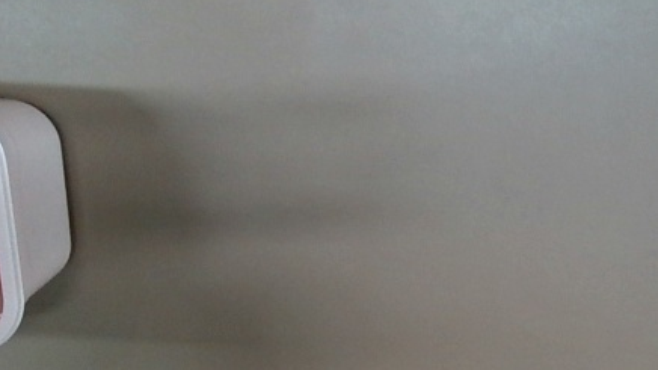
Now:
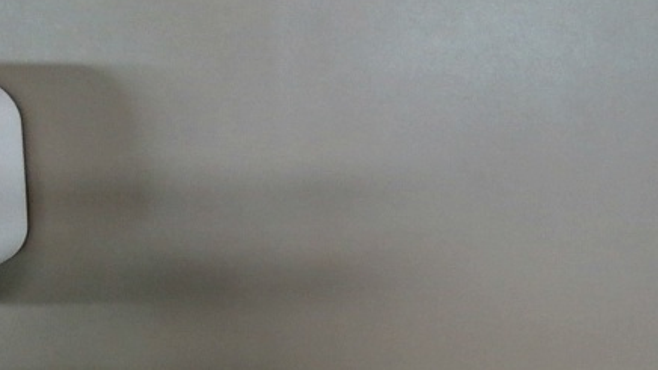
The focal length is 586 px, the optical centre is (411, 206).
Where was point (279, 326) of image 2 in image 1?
[316, 336]
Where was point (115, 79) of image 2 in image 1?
[150, 99]
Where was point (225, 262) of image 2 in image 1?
[263, 275]
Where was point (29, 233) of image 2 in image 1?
[73, 250]
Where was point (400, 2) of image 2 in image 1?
[436, 20]
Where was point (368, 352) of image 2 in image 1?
[402, 360]
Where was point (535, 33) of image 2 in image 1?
[572, 52]
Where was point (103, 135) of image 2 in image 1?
[140, 154]
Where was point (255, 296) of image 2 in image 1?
[292, 308]
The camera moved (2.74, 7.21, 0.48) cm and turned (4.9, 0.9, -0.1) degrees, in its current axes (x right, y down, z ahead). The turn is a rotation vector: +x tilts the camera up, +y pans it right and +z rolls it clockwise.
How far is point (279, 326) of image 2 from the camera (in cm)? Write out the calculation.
In image 1: (316, 336)
Lens distortion: small
Corrected for the turn = (316, 336) rotated by (-4.9, -0.9, 0.1) degrees = (304, 390)
Disparity in y = 390 − 326 = 64 px
Pixels from centre = 390 − 206 = 184 px
Depth = (focal length × move down − pixels from centre × move ahead) / disparity = (586 × 7.21 − 184 × 0.48) / 64 = (4225.06 − 88.32) / 64 = 4136.74 / 64 = 64.6 cm
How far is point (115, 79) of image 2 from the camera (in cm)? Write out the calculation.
In image 1: (150, 99)
Lens distortion: small
Corrected for the turn = (150, 99) rotated by (-4.9, -0.9, 0.1) degrees = (142, 149)
Disparity in y = 149 − 79 = 70 px
Pixels from centre = 149 − 206 = -57 px
Depth = (focal length × move down − pixels from centre × move ahead) / disparity = (586 × 7.21 − (-57) × 0.48) / 70 = (4225.06 − (-27.36)) / 70 = 4252.42 / 70 = 60.7 cm
